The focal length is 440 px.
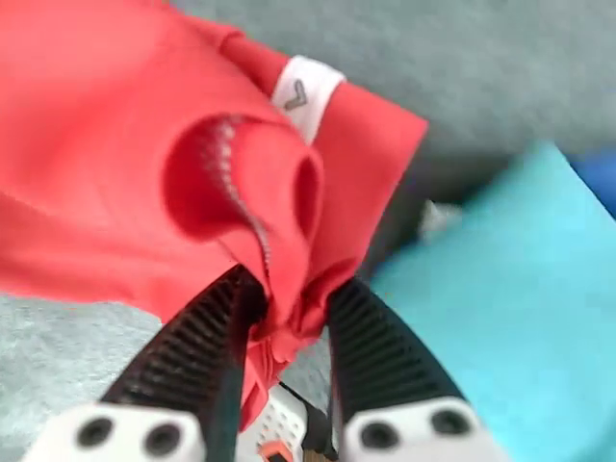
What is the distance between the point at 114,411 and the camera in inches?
3.03

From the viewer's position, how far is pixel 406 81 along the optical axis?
215 mm

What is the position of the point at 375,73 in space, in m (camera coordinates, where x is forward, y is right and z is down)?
(0.214, 0.036, -0.074)

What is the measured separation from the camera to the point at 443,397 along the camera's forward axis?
82 mm

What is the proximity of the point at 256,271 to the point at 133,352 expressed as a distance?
0.663ft

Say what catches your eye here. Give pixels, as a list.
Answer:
- turquoise shirt [511, 289]

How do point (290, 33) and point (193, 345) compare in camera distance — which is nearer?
point (193, 345)

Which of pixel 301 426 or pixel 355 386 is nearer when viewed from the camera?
pixel 355 386

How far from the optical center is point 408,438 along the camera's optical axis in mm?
73

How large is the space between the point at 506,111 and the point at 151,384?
0.679 feet

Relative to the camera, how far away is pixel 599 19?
20.1 cm

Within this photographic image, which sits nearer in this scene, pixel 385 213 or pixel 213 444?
pixel 213 444

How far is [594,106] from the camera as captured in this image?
0.708 feet

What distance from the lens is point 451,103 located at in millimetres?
218

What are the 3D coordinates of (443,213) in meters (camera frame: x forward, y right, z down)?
(0.234, 0.075, -0.006)

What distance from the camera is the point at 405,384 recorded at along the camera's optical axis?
0.280ft

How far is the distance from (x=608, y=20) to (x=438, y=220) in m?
0.12

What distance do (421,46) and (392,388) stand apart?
0.17 m
